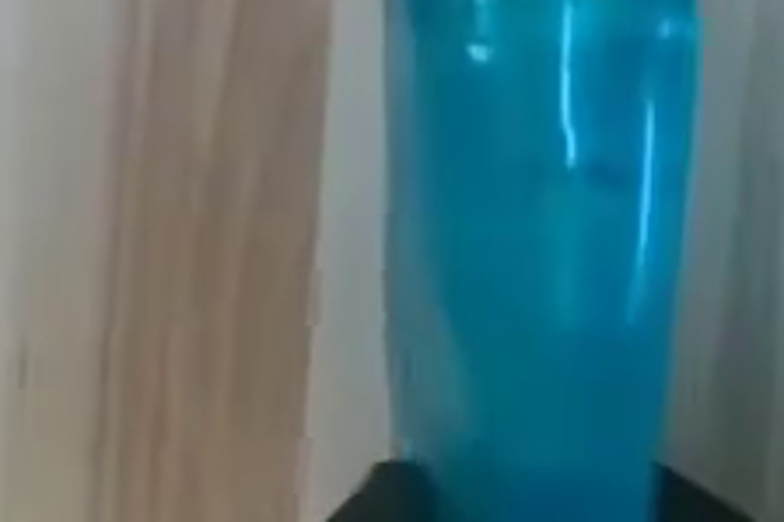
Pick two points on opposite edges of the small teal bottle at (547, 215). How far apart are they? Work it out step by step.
Physical size ≈ 2.2 cm
Opposite edges: (390, 215), (680, 215)
Apparent size = 680 − 390 = 290 px
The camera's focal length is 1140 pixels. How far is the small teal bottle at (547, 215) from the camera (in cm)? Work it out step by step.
Depth = focal length × physical size / apparent size = 1140 × 2.2 / 290 = 8.6 cm
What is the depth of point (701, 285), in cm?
9.6
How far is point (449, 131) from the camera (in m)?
0.084
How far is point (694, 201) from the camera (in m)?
0.095
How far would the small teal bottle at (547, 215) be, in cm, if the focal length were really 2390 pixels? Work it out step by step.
Depth = focal length × physical size / apparent size = 2390 × 2.2 / 290 = 18.1 cm
